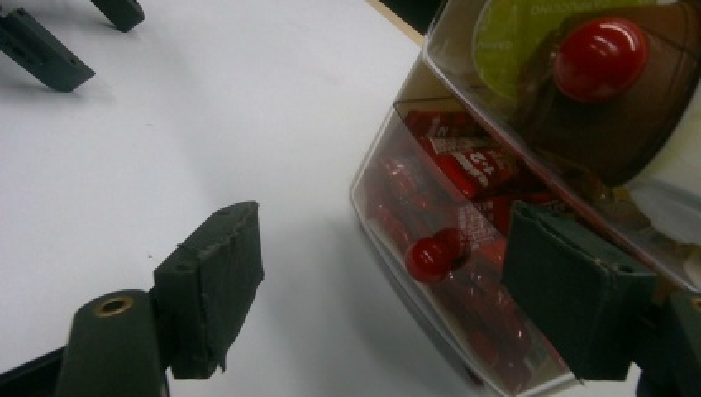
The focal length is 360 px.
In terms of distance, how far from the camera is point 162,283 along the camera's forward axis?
6.3 cm

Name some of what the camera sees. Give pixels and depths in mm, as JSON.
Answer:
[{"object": "green label", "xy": [529, 32], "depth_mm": 115}]

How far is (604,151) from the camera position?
9.5cm

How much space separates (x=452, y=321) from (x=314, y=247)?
78 millimetres

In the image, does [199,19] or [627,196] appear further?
[199,19]

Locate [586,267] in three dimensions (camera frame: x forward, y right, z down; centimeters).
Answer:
(6.8, 4.5, 1.3)

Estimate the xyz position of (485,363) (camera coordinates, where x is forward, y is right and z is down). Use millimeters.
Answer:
(148, 56, 68)

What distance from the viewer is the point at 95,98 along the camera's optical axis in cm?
21.0

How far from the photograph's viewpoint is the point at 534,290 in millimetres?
82

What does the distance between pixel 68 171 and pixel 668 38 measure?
229 millimetres

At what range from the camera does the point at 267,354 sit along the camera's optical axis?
0.15m

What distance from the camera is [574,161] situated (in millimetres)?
103

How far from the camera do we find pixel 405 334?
0.18 meters

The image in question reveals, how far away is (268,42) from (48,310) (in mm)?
273

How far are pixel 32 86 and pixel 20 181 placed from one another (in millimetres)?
73

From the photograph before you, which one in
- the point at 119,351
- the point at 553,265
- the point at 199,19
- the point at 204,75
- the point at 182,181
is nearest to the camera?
the point at 119,351

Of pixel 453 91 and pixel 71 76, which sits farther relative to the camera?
pixel 71 76

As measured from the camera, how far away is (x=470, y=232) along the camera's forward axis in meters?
0.14
